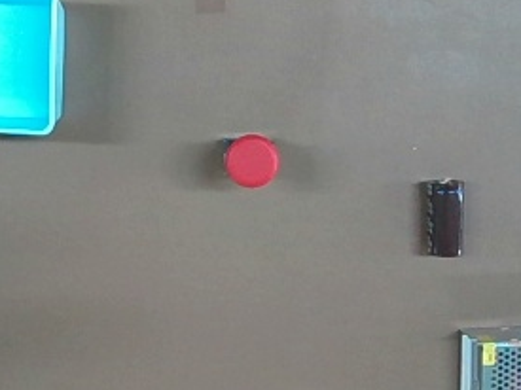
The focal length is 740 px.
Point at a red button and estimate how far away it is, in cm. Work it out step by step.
Location: (251, 158)
Edge pixels: (226, 161), (279, 161)
Span in pixels = 279 - 226 = 53 px
True span ≈ 3.8 cm
Distance from the camera = focal length * true span / span in pixels = 740 * 3.8 / 53 = 53.1 cm
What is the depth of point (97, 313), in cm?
61.4
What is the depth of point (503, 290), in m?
0.63
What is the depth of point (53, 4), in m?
0.52
